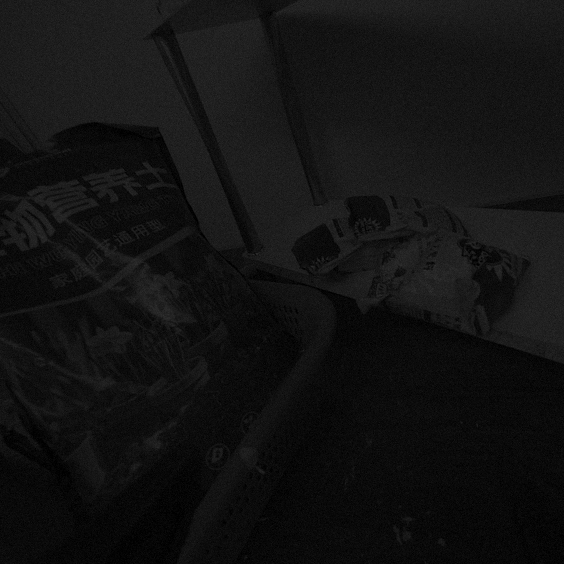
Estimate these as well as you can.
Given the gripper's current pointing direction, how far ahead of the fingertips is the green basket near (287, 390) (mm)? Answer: Projected onto the approach axis, the distance from the fingertips to the green basket near (287, 390) comes to 113 millimeters.
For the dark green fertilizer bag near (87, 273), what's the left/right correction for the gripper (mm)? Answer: The left/right displacement of the dark green fertilizer bag near (87, 273) relative to the tool tip is 185 millimeters to the left.
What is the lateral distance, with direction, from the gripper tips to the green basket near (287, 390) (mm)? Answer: In the left-right direction, the green basket near (287, 390) is displaced from the claw by 31 millimeters to the left.
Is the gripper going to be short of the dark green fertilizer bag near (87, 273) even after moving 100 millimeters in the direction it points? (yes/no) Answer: Yes.
